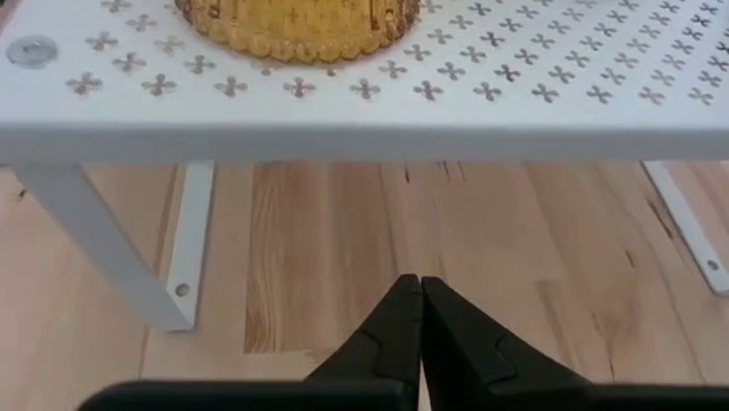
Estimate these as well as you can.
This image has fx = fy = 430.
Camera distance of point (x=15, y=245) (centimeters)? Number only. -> 21.8
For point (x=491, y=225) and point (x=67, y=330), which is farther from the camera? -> point (x=491, y=225)
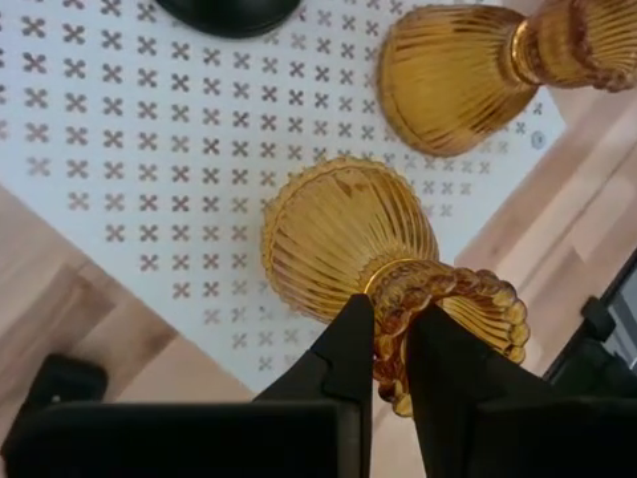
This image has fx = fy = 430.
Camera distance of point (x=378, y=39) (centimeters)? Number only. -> 19.5
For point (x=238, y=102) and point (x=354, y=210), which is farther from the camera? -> point (x=238, y=102)
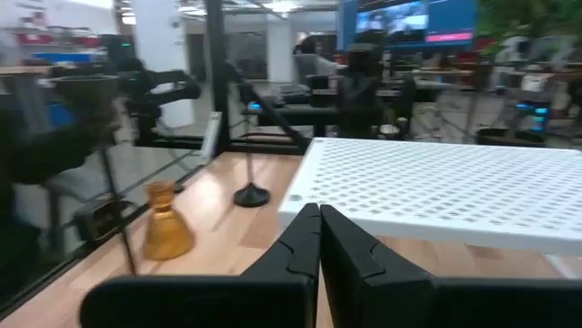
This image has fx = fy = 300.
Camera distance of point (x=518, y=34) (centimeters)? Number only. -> 50.9
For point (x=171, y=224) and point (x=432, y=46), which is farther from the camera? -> point (x=432, y=46)
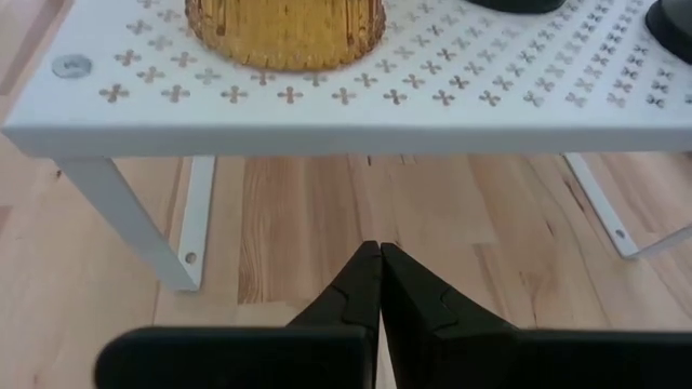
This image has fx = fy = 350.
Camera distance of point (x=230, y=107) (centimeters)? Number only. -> 9.8
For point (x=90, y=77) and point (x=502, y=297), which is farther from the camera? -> point (x=502, y=297)
